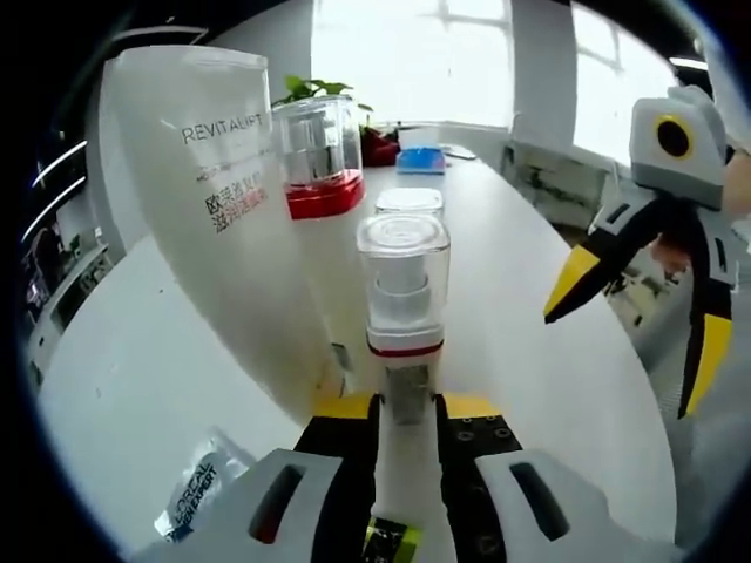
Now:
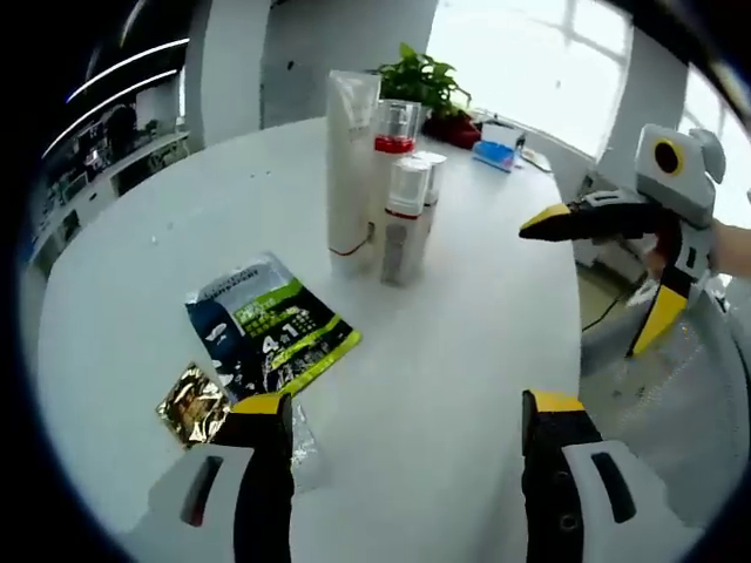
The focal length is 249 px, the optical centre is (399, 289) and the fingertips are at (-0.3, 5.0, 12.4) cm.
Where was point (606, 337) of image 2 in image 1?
[648, 340]
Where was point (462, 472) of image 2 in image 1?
out of view
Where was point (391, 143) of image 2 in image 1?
[321, 196]
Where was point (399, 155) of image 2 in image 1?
[350, 216]
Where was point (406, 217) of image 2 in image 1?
[422, 352]
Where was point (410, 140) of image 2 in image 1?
[354, 176]
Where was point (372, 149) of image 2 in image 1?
[289, 221]
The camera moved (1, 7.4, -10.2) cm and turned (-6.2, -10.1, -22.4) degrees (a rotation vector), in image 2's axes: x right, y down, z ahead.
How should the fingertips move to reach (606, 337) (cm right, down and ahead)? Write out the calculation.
Match in image 1: (648, 340)
Lens distortion: too large to triangulate
Depth by eye ~ 20.7 cm
Right of the camera ~ 23.6 cm
Down from the camera ~ 5.5 cm
Offset = (right, down, depth) - fingertips = (23.6, 5.5, 20.7) - (-0.3, 5.0, 12.4) = (23.9, 0.5, 8.3) cm
Would closing now pinch that exact spot? no
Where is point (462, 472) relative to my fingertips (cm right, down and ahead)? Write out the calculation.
Match in image 1: out of view, so can't triangulate
Depth by eye ~ 13.5 cm
Right of the camera ~ 4.4 cm
Down from the camera ~ 12.8 cm
Offset = (right, down, depth) - fingertips = (4.4, 12.8, 13.5) - (-0.3, 5.0, 12.4) = (4.7, 7.8, 1.1) cm
Would closing now pinch that exact spot? no
